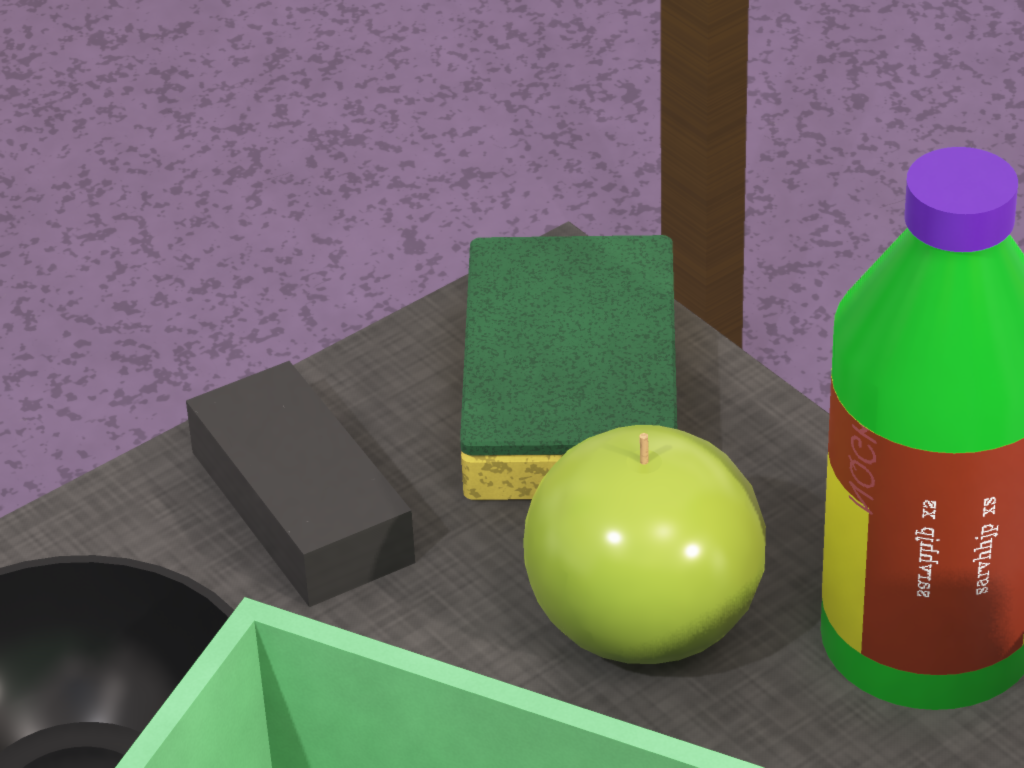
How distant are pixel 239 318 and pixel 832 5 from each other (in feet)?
1.961

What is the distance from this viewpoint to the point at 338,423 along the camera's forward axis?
103.3 cm

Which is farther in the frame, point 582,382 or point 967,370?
point 582,382

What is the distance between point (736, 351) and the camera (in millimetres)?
1088

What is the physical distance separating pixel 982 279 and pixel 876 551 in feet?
0.313

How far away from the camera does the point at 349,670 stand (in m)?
0.824

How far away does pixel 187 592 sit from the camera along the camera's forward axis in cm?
94.4

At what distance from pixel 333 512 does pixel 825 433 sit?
0.169m

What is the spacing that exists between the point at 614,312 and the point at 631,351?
2.1 cm

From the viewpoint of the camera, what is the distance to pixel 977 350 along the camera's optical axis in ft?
2.884

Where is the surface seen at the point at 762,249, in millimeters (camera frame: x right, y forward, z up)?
(186, 2390, 100)

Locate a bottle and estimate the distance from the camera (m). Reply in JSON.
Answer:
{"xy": [931, 448], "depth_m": 0.893}

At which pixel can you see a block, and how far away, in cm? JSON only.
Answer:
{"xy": [301, 483], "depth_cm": 101.2}

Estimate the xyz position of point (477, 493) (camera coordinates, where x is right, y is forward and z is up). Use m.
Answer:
(-0.011, 1.032, -0.035)

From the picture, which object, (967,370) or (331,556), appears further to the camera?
(331,556)

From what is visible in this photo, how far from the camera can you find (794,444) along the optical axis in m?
1.052

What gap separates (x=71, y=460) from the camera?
2239 millimetres

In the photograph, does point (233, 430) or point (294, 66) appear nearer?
point (233, 430)

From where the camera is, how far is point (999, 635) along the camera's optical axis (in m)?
0.946
